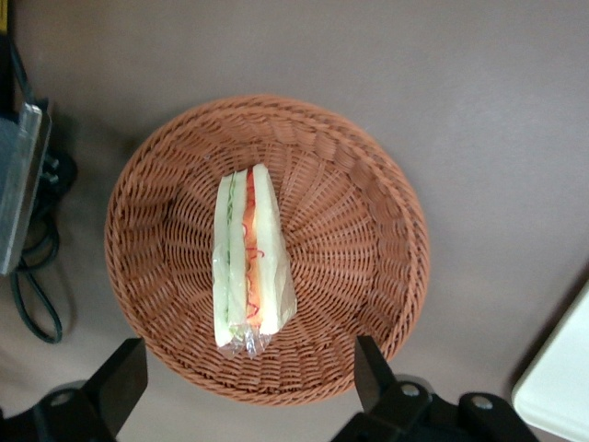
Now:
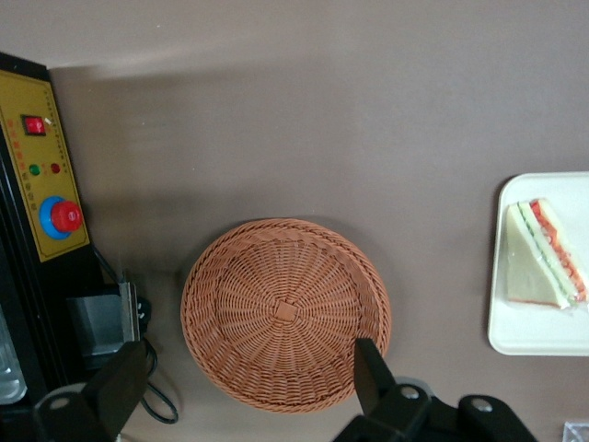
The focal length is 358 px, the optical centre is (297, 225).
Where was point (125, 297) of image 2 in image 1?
[26, 131]
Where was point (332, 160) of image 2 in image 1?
[430, 62]
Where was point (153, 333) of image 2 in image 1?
[65, 213]
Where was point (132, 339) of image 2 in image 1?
[18, 202]
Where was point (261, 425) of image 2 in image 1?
[170, 389]
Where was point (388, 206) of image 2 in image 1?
[475, 167]
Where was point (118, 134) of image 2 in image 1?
out of view
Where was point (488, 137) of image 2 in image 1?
out of view
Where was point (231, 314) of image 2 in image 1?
[186, 229]
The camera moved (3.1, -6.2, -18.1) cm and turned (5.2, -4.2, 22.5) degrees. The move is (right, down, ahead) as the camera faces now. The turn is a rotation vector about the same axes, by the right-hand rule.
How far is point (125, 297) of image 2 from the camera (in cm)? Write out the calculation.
Same point in image 1: (26, 131)
Lens distortion: small
Without the rotation = (26, 131) rotated by (-5.2, 4.2, -22.5) degrees = (58, 267)
Parallax in x = 58 - 125 = -67 px
Pixels from centre = 58 - 297 = -239 px
Depth = (focal length * move right - pixels from centre * move ahead) / parallax = (358 * 3.1 - (-239) * (-18.1)) / (-67) = (1109.8 - 4325.9) / (-67) = -3216.1 / (-67) = 48.0 cm
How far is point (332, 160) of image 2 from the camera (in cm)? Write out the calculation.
Same point in image 1: (430, 62)
Lens distortion: small
Without the rotation = (430, 62) rotated by (-5.2, 4.2, -22.5) degrees = (388, 54)
Parallax in y = 54 - 160 = -106 px
Pixels from centre = 54 - 225 = -171 px
Depth = (focal length * move down - pixels from centre * move ahead) / parallax = (358 * (-6.2) - (-171) * (-18.1)) / (-106) = (-2219.6 - 3095.1) / (-106) = -5314.7 / (-106) = 50.1 cm
